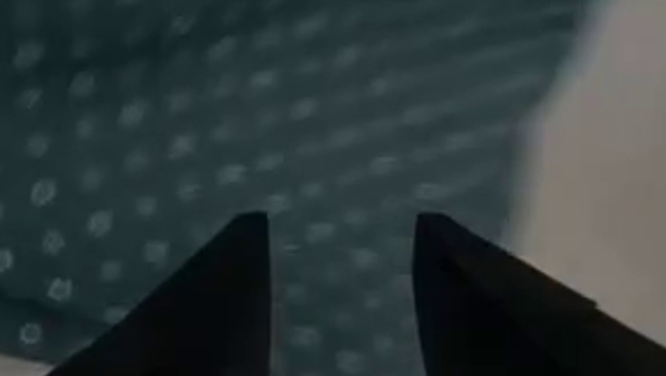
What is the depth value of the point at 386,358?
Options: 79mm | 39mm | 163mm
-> 163mm
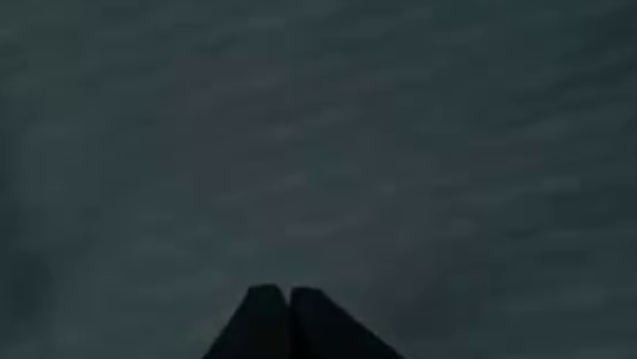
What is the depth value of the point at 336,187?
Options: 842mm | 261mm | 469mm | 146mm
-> 146mm
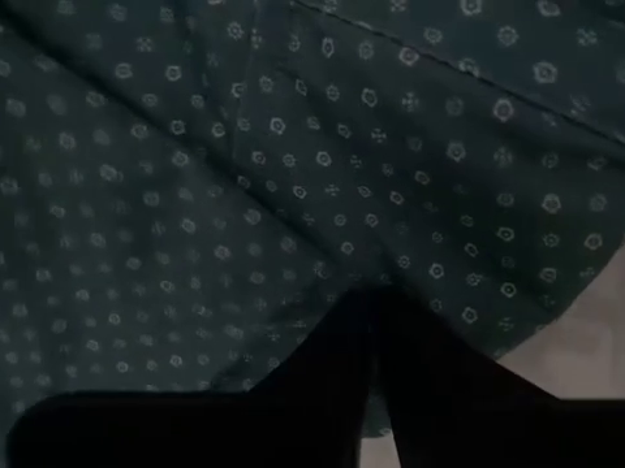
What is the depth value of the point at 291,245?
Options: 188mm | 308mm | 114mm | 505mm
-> 114mm
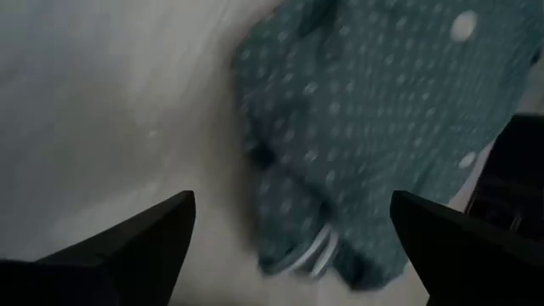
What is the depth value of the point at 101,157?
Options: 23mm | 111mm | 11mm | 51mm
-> 111mm
